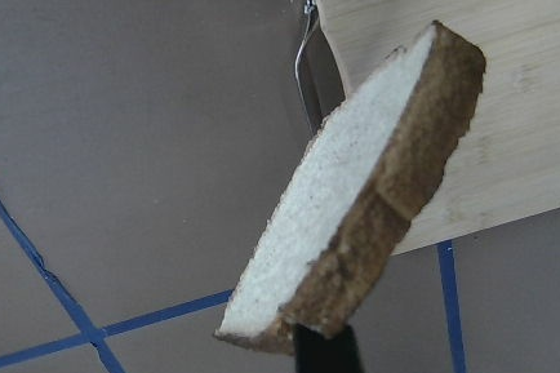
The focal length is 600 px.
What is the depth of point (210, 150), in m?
0.323
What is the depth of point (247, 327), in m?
0.166
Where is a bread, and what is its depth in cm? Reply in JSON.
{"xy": [372, 167], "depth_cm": 13.2}
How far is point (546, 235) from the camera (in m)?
0.398
